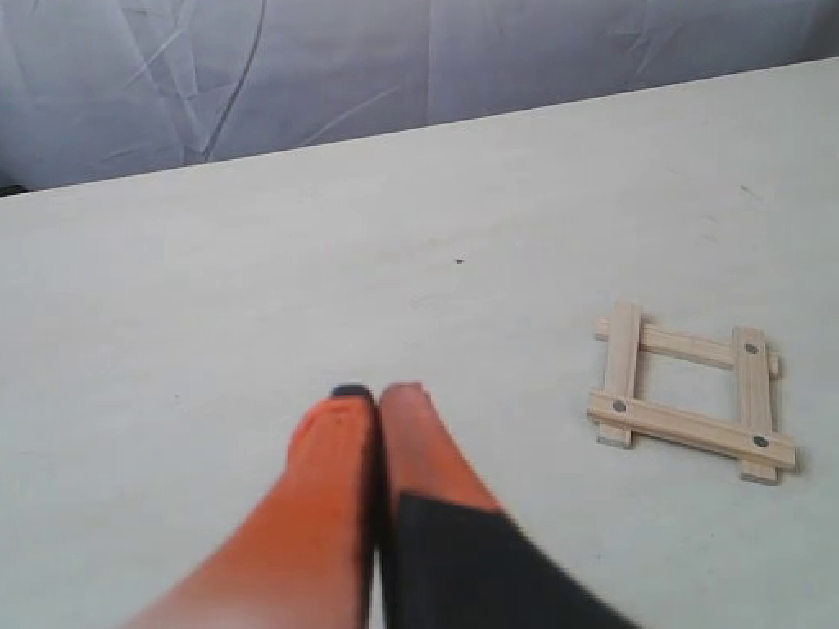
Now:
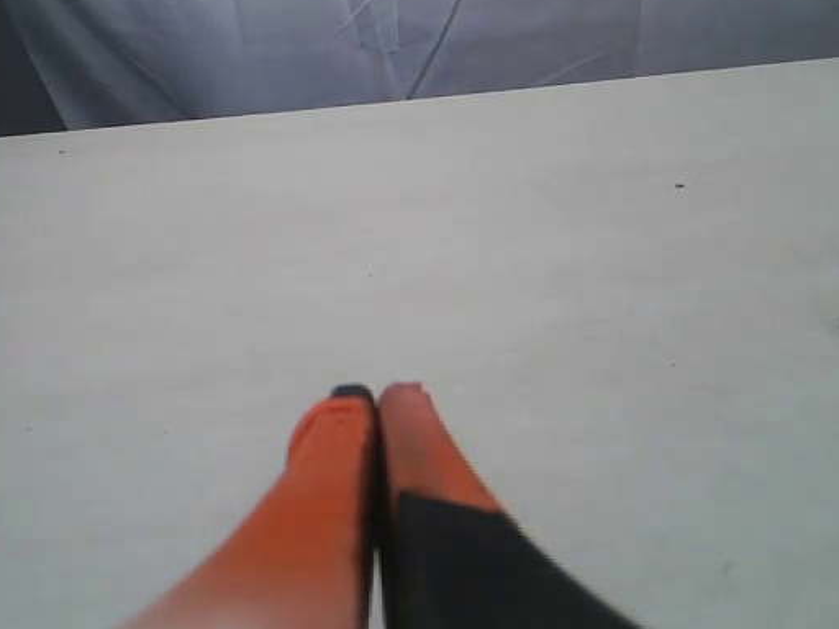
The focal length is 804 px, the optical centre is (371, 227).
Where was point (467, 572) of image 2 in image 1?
on the gripper
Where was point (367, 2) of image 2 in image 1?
[161, 51]
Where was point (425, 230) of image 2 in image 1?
[228, 333]
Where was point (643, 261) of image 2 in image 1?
[426, 354]
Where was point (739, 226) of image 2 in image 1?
[508, 306]
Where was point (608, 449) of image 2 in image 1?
hidden
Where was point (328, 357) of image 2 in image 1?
[134, 504]
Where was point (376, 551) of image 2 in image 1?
on the gripper
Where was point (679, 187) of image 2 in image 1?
[458, 263]
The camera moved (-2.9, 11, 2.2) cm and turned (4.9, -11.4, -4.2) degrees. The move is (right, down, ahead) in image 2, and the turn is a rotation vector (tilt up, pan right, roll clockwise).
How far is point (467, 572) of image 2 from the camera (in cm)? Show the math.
In image 1: it moves with the camera, so can't triangulate
Depth by eye ≈ 7.1 cm
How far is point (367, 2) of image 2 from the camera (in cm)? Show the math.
In image 1: (161, 51)
Lens distortion: small
Corrected for the turn = (161, 51) rotated by (-4.9, 11.4, 4.2) degrees = (338, 118)
Shift in y = 118 - 2 = 116 px
Pixels from centre = 118 - 227 = -109 px
Depth = (focal length · move down - pixels from centre · move ahead) / shift = (804 · 11 - (-109) · 2.2) / 116 = (8844 - (-239.8)) / 116 = 9083.8 / 116 = 78.3 cm
